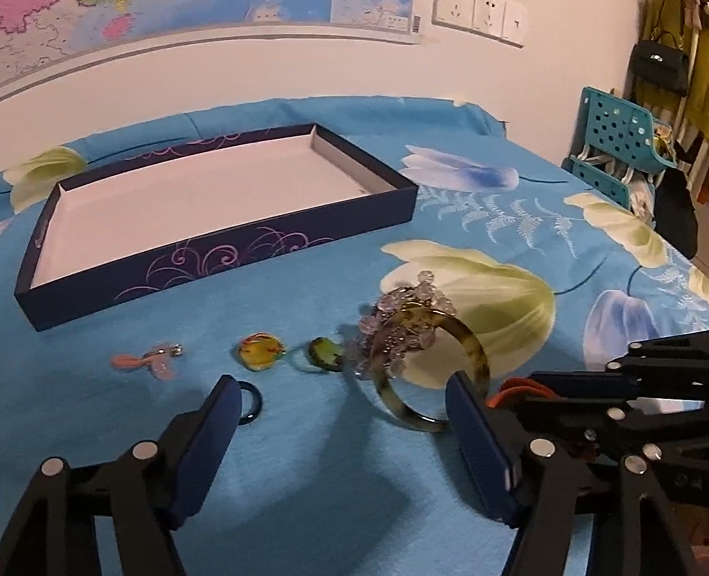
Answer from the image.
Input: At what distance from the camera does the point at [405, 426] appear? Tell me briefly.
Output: Close to 5.9 inches.
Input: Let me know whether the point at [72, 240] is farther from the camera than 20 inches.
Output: Nope.
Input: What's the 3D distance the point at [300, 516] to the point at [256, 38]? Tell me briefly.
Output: Approximately 18.8 inches.
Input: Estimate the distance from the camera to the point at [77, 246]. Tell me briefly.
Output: Roughly 8.6 inches.
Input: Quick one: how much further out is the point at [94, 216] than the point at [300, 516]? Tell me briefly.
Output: It's 5.4 inches farther away.
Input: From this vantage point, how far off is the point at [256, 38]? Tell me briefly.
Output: About 13.7 inches.
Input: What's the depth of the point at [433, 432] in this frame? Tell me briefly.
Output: Roughly 5.8 inches from the viewpoint.
